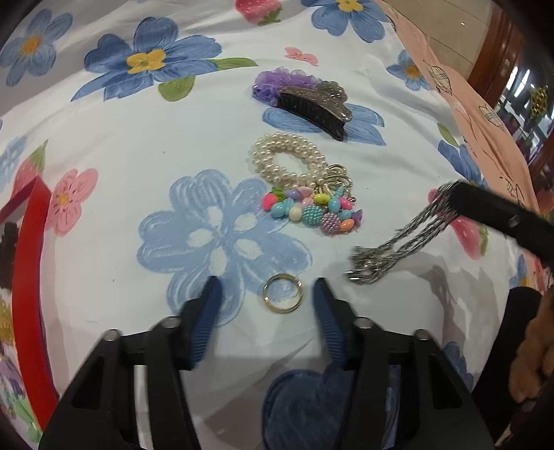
Operator: The surface at (x=312, y=219) — depth?
Robot: about 14.4 centimeters
Operator: How far into the scene is the surface at (x=242, y=398), counting from the camera?
Robot: about 8.3 centimeters
Operator: Along the viewing direction, how far away is the surface at (x=338, y=187)?
Robot: about 16.0 centimeters
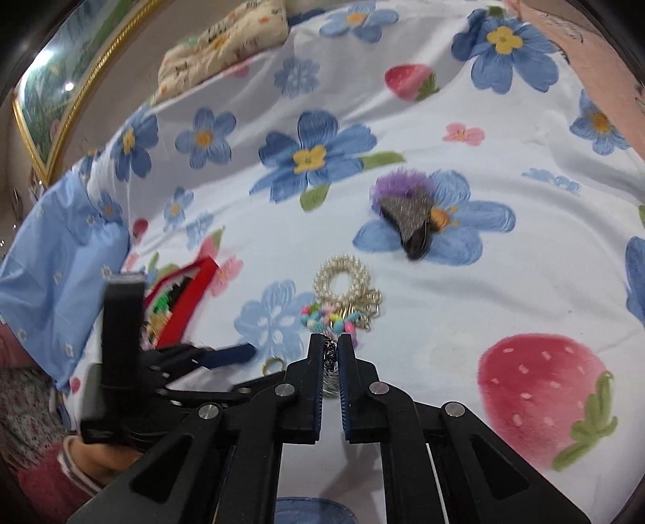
Operator: The surface at (x=247, y=98) — depth?
Robot: about 45.6 centimeters
Operator: How far into the scene is the surface at (x=130, y=171), counting from the camera?
Robot: about 54.7 centimeters
Operator: Along the viewing direction, how far away is the surface at (x=114, y=304)?
Robot: about 9.1 centimeters
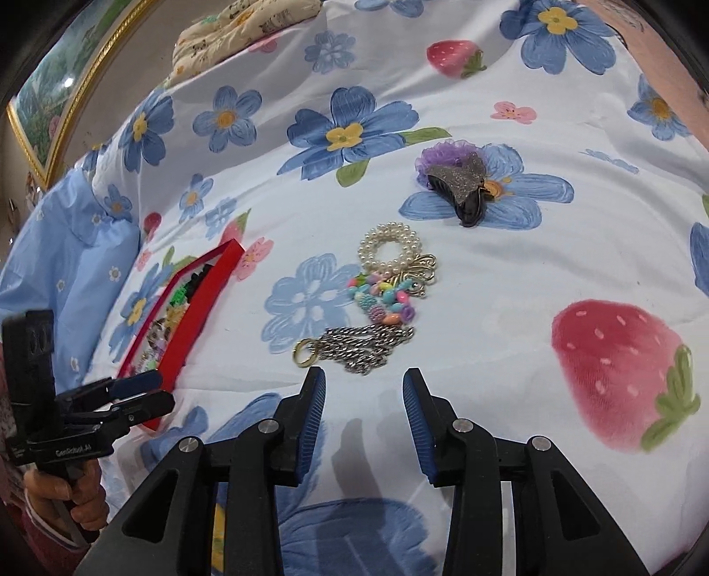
Operator: The surface at (x=467, y=330) — depth?
Robot: about 16.4 centimeters
Operator: How far into the scene is the surface at (x=510, y=355), counting from the camera?
Robot: about 13.6 centimeters
Operator: Along the viewing direction, how far away is the surface at (x=571, y=374)?
Robot: about 11.1 centimeters
